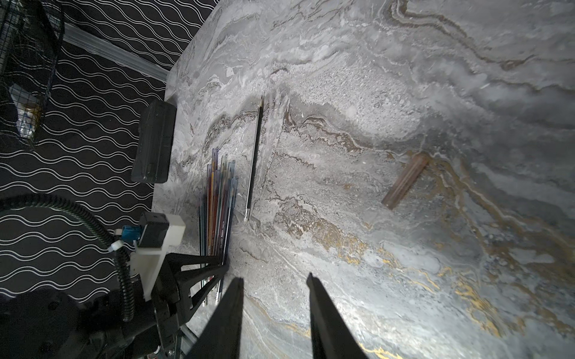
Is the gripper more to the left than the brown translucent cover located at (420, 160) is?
yes
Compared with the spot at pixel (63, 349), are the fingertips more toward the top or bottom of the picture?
top
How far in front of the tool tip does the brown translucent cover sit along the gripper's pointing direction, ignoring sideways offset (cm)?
8.9
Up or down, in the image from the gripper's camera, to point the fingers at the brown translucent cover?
up
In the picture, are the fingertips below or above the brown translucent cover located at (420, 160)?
below
